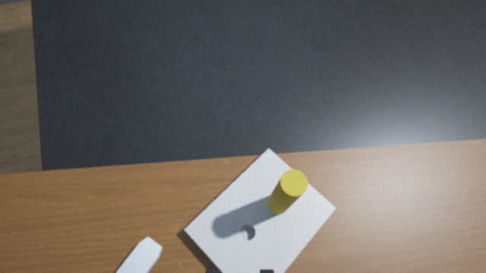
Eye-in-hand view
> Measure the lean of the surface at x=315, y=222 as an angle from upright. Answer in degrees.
90 deg
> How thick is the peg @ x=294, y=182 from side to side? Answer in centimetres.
1.6 cm
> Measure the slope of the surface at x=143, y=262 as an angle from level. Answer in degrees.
0 deg
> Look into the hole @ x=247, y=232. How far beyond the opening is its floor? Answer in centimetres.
0.7 cm
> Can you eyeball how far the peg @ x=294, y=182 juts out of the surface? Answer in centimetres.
5.4 cm
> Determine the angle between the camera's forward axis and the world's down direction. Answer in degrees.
26 deg
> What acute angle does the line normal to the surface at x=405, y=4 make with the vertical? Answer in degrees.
0 deg
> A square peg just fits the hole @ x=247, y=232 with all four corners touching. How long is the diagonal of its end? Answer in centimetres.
1.1 cm
